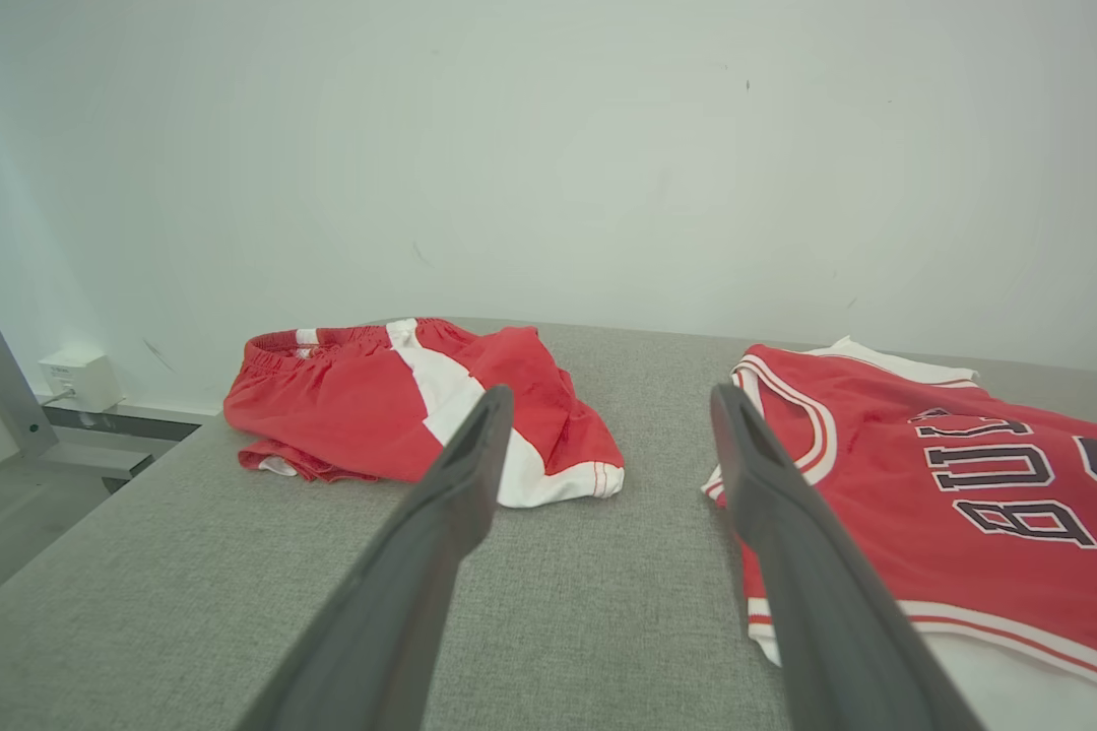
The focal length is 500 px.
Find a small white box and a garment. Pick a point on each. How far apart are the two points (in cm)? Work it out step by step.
Small white box: at (74, 369), depth ≈ 71.0 cm
Garment: at (355, 394), depth ≈ 32.1 cm
Gap across the image ≈ 64.7 cm
Depth gap = 71.0 - 32.1 = 38.9 cm
Distance = √(gap across the image² + depth gap²) = √(64.7² + 38.9²) = 75.5 cm
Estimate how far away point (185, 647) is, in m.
0.198
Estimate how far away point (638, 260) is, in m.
0.639
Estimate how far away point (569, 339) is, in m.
0.460
